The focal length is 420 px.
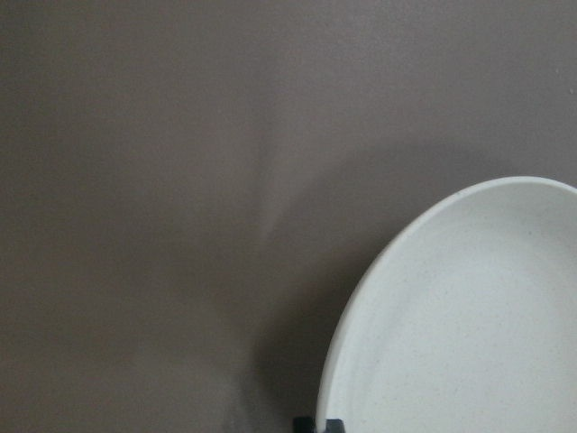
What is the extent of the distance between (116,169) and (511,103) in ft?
0.660

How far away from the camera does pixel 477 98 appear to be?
21.9cm

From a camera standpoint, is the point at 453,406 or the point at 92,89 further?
the point at 453,406

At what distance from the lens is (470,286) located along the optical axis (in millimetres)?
205

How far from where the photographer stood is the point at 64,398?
0.165 m

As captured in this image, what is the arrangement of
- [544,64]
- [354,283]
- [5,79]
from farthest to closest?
[544,64], [354,283], [5,79]

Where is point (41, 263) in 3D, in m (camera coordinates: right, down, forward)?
(-0.097, 0.018, 0.164)

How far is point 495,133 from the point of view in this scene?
0.221 meters

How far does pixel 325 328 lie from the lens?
0.638 ft

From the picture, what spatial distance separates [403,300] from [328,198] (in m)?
0.057

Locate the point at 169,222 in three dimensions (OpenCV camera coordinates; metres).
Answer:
(-0.050, 0.001, 0.177)

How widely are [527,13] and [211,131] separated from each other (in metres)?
0.186

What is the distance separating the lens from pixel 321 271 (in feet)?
0.637

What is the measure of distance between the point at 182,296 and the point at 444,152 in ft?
0.476

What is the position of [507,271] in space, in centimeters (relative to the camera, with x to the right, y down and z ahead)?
(11.0, 2.6, 21.2)

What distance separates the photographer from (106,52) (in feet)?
0.560

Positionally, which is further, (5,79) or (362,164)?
(362,164)

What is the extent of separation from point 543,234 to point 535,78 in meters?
0.088

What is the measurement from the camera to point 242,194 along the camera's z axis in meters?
0.185

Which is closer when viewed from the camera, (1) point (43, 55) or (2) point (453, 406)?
(1) point (43, 55)

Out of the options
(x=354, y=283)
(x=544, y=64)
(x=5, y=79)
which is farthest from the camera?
(x=544, y=64)

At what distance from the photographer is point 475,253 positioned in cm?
20.3

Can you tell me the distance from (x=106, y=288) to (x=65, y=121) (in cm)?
6.9
